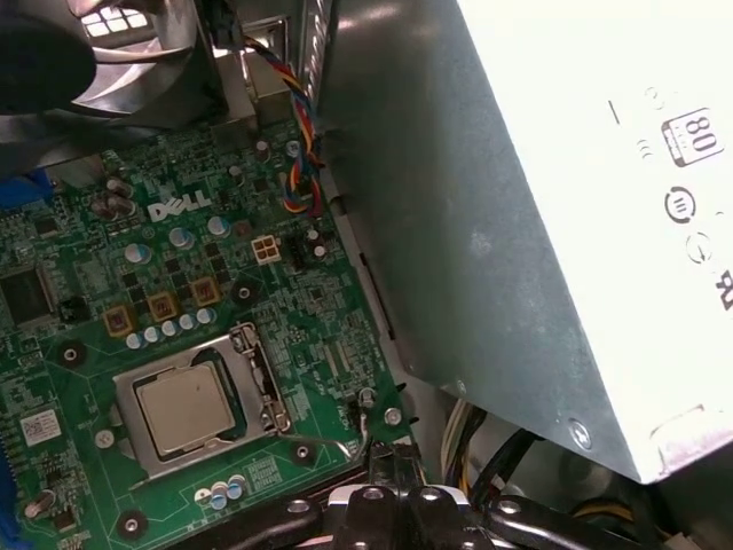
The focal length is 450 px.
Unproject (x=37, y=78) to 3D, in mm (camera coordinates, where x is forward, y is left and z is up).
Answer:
(108, 79, 49)

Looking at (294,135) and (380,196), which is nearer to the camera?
(380,196)

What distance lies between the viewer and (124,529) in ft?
0.615

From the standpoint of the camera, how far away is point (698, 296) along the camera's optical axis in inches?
3.10

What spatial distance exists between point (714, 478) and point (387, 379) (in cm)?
14.5

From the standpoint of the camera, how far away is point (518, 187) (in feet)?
0.260

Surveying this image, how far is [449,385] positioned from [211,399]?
3.96 inches

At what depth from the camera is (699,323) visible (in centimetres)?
7.8

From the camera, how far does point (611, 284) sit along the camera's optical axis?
76 millimetres

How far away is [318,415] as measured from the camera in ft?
0.676

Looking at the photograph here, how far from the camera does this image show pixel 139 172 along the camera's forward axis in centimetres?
20.1

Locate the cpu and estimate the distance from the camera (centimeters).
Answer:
(182, 407), 18.9 centimeters

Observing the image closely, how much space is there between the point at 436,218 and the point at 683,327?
6.1cm

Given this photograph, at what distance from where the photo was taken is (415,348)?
194 millimetres

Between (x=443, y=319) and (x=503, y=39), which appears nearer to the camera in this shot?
(x=503, y=39)

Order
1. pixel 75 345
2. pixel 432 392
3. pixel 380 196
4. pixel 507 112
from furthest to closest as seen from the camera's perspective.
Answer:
pixel 432 392 > pixel 75 345 > pixel 380 196 > pixel 507 112

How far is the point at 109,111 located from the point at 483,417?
18.5 cm

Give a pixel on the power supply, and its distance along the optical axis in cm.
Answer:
(538, 206), 7.6 cm

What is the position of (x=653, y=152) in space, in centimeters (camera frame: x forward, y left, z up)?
(7.9, -5.1, 2.3)

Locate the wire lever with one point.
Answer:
(364, 434)
